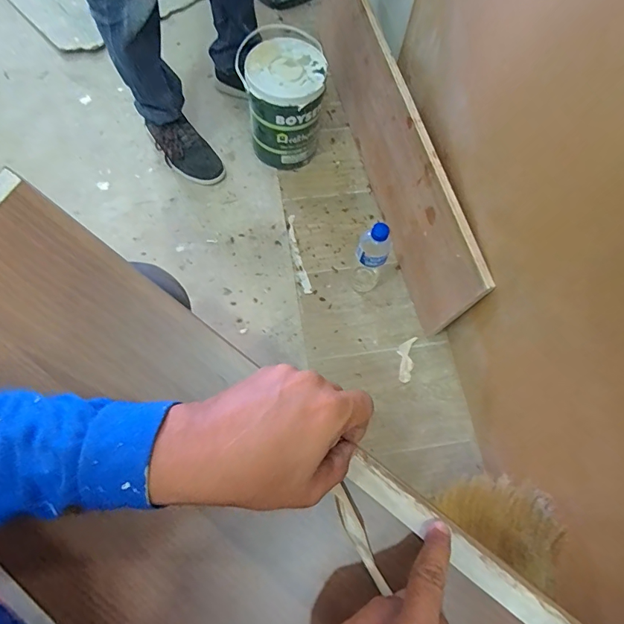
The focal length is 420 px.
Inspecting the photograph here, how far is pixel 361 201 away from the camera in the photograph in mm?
1005

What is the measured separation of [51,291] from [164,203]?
662 millimetres

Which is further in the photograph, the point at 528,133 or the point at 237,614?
the point at 528,133

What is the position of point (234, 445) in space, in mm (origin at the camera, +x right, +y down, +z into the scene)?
(-45, 78, 241)

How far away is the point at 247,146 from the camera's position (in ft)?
3.444

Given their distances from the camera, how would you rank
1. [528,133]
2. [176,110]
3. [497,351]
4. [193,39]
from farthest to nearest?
[193,39] → [176,110] → [497,351] → [528,133]

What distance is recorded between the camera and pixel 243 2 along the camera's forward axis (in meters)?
0.868

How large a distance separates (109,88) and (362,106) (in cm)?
68.1

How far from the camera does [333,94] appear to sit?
3.697 feet

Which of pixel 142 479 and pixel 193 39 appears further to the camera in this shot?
pixel 193 39

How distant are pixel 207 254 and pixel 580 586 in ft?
2.828

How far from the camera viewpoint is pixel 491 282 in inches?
26.64

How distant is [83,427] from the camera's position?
24.8 cm

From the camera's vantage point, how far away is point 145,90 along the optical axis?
85.6 cm

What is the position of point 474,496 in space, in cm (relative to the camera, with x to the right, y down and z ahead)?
(27.3, 30.9, 69.7)

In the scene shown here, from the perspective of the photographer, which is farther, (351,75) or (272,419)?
(351,75)

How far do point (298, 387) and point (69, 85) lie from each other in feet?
4.086

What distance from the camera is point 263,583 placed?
314 mm

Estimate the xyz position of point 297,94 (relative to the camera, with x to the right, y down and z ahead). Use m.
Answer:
(-0.030, -0.441, 0.845)

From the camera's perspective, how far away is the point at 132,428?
0.809 feet

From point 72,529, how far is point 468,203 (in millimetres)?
702

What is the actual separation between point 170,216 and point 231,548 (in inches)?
32.07

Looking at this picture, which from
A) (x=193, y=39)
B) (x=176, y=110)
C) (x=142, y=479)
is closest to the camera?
(x=142, y=479)
